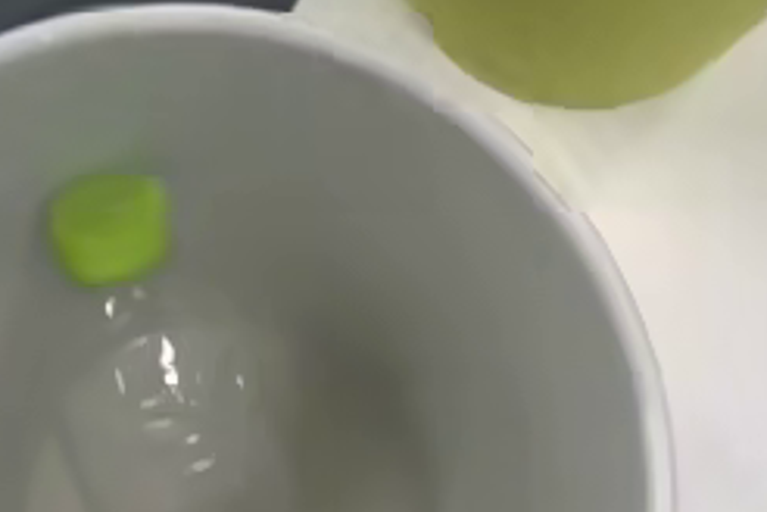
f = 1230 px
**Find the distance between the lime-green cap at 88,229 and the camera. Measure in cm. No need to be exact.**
32

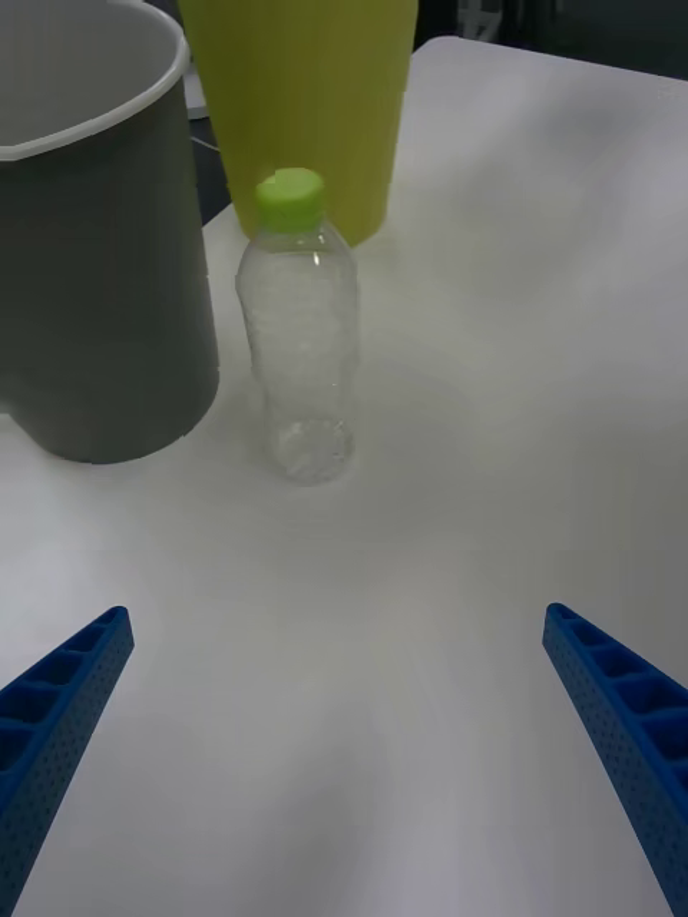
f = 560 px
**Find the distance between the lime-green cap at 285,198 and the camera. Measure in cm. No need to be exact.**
24

